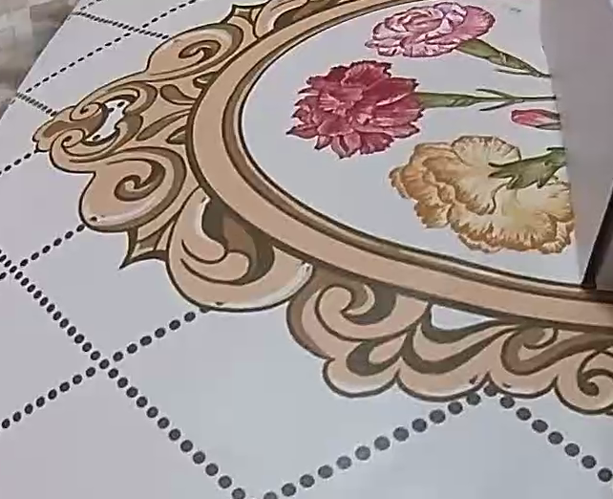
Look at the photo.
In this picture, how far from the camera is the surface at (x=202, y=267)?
approximately 6.7 inches

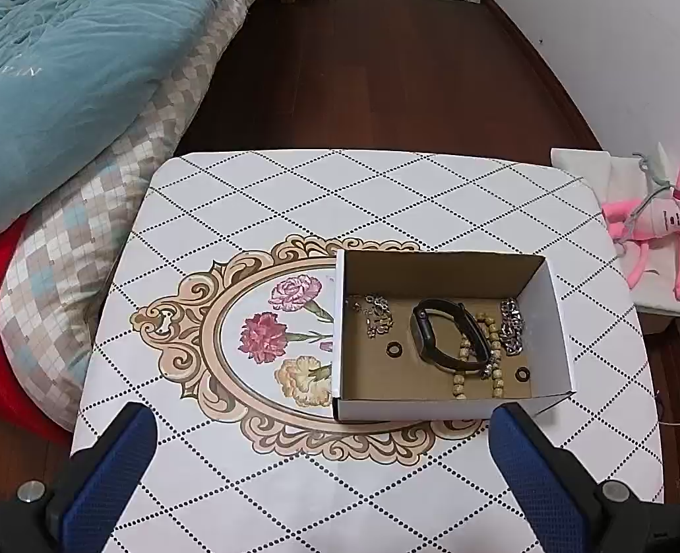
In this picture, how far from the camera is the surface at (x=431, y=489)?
approximately 11.1 inches

